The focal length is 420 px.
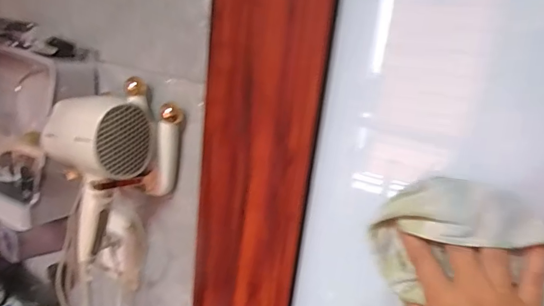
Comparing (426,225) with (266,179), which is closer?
(426,225)

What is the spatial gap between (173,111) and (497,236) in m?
0.376

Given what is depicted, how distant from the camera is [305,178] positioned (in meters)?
0.427

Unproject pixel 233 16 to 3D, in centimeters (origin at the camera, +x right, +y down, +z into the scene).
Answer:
(-4.3, -15.0, 46.3)

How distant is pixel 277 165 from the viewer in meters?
0.435

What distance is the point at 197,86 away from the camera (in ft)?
1.712

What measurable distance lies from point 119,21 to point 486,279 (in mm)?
544

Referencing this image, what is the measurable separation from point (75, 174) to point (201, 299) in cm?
24.2

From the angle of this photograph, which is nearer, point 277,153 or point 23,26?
point 277,153

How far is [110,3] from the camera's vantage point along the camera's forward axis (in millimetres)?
591

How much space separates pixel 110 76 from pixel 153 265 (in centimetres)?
29.4

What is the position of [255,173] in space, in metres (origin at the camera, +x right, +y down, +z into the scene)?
(-0.019, 0.023, 0.457)

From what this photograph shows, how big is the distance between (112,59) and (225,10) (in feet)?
0.768

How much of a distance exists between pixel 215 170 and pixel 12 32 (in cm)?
37.5

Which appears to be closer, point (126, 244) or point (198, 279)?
point (198, 279)

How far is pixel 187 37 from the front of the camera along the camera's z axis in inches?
20.26

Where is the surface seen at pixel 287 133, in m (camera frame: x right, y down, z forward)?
(0.016, -0.020, 0.424)

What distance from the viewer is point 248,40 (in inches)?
17.76

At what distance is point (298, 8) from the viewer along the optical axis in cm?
39.7

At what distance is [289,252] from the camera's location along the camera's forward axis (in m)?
0.452

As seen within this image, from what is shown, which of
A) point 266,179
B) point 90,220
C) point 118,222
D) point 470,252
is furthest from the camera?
point 118,222

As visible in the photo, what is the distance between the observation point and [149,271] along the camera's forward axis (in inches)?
24.98

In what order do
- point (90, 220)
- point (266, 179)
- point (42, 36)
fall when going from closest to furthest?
1. point (266, 179)
2. point (90, 220)
3. point (42, 36)
